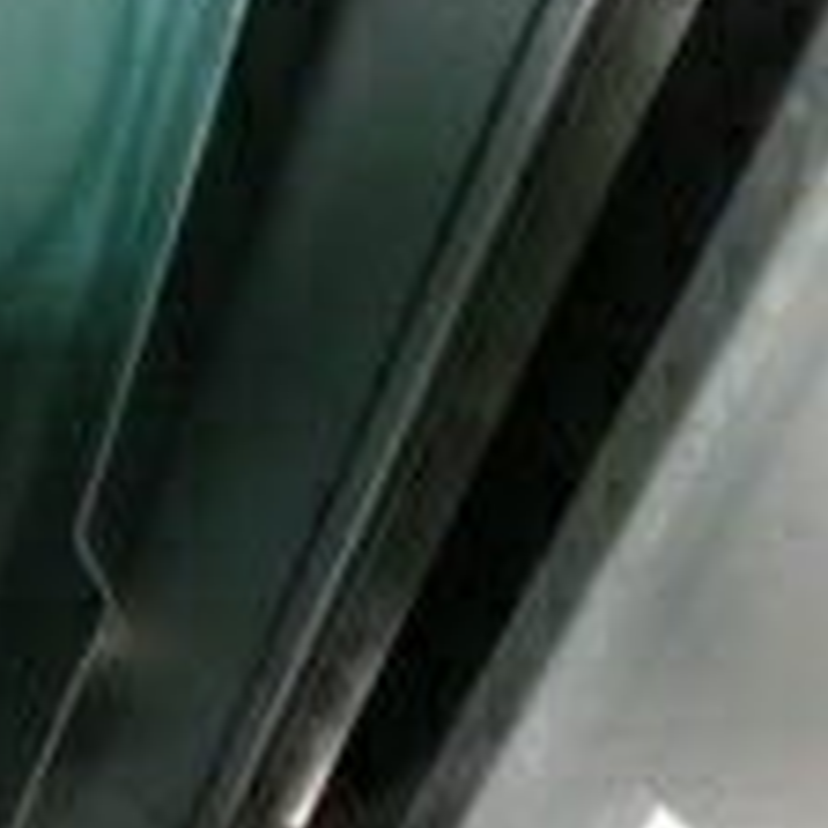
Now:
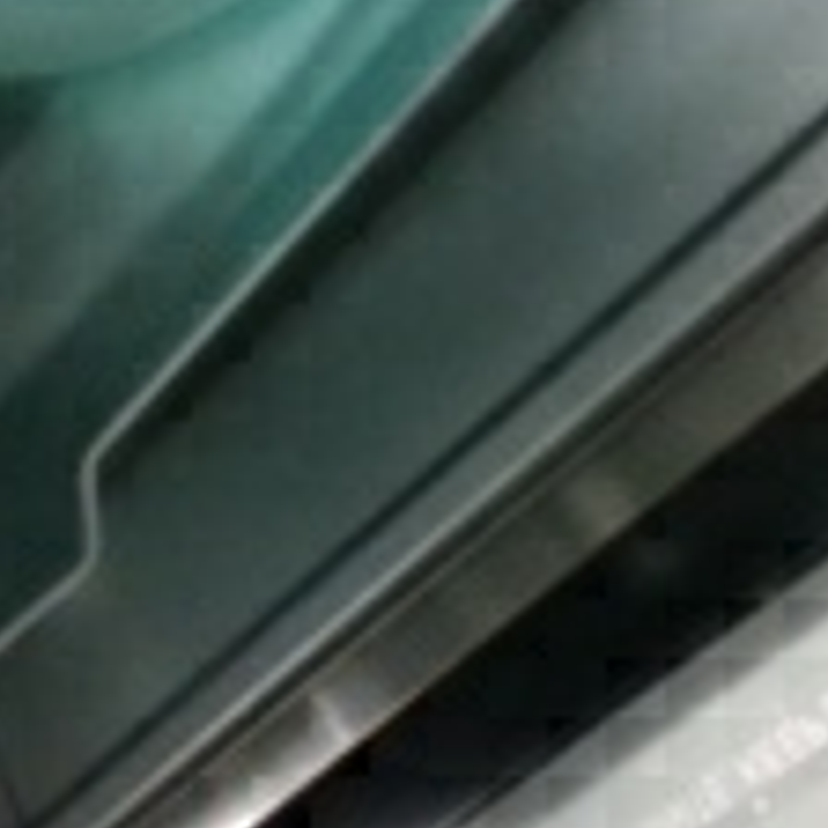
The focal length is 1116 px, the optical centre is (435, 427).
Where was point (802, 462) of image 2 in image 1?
[593, 328]
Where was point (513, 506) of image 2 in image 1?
[417, 444]
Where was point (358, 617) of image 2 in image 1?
[345, 571]
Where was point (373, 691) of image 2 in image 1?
[379, 619]
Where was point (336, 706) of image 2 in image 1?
[358, 641]
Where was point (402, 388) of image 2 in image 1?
[306, 392]
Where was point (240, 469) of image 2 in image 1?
[219, 501]
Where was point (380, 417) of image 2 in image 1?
[300, 420]
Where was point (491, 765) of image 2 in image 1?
[479, 634]
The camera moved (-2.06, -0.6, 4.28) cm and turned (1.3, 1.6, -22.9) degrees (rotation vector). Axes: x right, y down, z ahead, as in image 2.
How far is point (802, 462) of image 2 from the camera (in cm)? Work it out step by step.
In image 1: (593, 328)
Lens distortion: small
Without the rotation = (593, 328) rotated by (-1.3, -1.6, 22.9) degrees = (583, 416)
Disparity in x = 583 - 802 = -219 px
Pixels from centre = 583 - 435 = 148 px
Depth = (focal length · move right - pixels from centre · move ahead) / disparity = (1116 · (-2.06) - 148 · 4.28) / (-219) = (-2298.96 - 633.44) / (-219) = -2932.4 / (-219) = 13.4 cm
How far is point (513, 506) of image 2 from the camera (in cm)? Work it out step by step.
In image 1: (417, 444)
Lens distortion: small
Without the rotation = (417, 444) rotated by (-1.3, -1.6, 22.9) degrees = (376, 454)
Disparity in x = 376 - 513 = -137 px
Pixels from centre = 376 - 435 = -59 px
Depth = (focal length · move right - pixels from centre · move ahead) / disparity = (1116 · (-2.06) - (-59) · 4.28) / (-137) = (-2298.96 - (-252.52)) / (-137) = -2046.44 / (-137) = 14.9 cm
